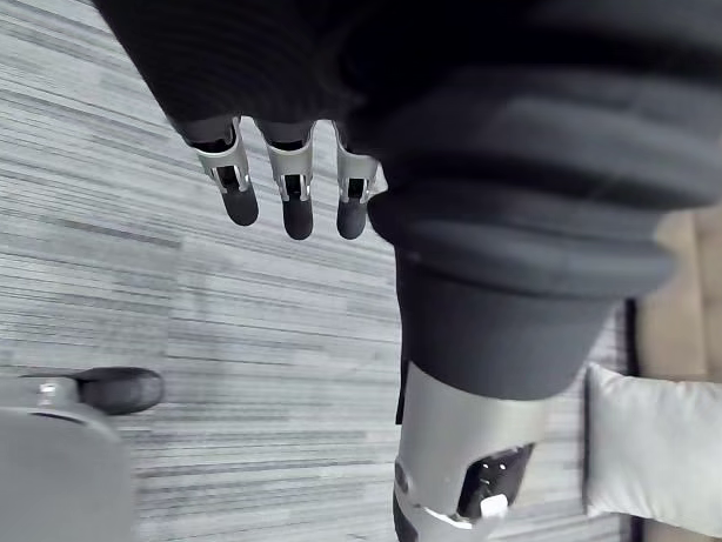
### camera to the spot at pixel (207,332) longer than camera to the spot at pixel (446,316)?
Yep

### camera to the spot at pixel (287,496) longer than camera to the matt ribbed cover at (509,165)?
Yep

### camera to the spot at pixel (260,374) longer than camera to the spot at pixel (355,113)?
Yep

